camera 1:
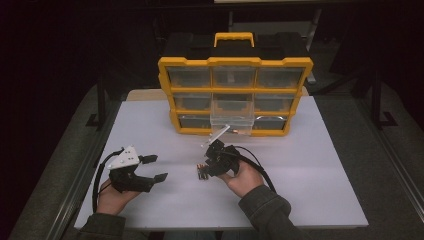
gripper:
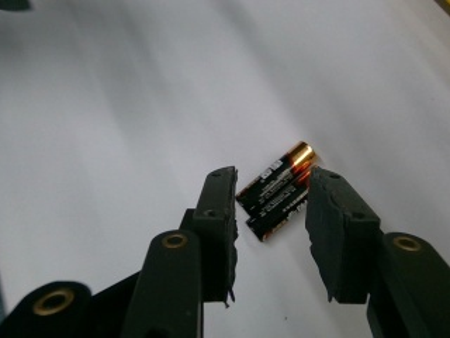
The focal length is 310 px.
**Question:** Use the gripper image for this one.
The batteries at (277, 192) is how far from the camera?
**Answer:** Along the camera's viewing axis, the batteries at (277, 192) is 15.9 centimetres out.

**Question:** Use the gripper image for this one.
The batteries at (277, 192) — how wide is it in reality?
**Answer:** A grasp on the batteries at (277, 192) requires a jaw opening of about 2.5 centimetres.

